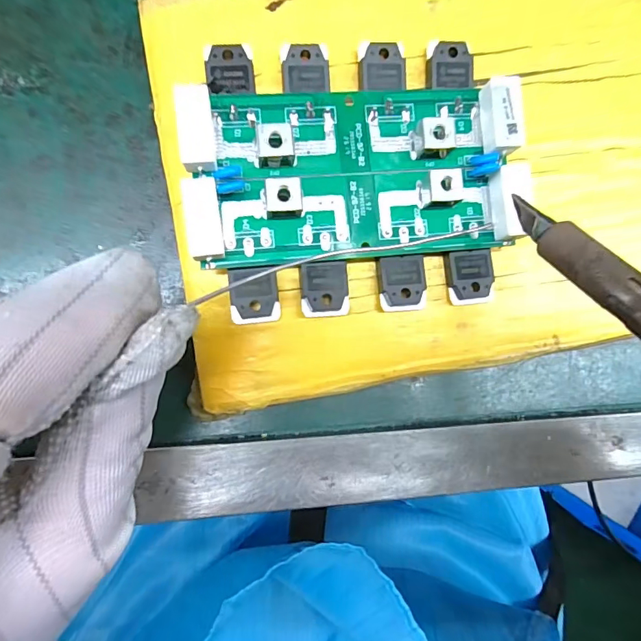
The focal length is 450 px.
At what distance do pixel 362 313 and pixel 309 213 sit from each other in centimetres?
3.7

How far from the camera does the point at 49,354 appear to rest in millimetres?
78

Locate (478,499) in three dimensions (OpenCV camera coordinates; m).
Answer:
(0.121, 0.137, 0.343)

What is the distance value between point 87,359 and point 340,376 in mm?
85

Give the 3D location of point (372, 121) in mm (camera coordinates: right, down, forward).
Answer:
(17, -64, 145)

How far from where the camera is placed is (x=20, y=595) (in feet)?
0.29

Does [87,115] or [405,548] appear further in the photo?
[405,548]

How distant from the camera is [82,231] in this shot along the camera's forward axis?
0.15 metres

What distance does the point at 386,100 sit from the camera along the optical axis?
145mm

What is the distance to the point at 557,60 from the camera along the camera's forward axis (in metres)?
0.16

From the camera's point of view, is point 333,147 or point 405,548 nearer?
point 333,147

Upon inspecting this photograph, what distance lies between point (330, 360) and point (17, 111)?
0.14 metres

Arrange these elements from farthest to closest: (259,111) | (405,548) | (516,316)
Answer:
(405,548) → (516,316) → (259,111)

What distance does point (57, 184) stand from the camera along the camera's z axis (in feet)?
0.50

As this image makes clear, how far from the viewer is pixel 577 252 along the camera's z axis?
0.382 ft

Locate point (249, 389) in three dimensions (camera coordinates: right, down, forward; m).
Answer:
(-0.023, 0.023, 0.147)

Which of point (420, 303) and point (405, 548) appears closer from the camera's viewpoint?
point (420, 303)

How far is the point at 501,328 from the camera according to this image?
0.523 feet

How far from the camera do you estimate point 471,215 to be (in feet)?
0.49

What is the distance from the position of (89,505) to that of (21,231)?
103 mm

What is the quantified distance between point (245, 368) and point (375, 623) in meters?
0.11

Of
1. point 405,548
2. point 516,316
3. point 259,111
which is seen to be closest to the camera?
point 259,111

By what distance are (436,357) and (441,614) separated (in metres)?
0.12
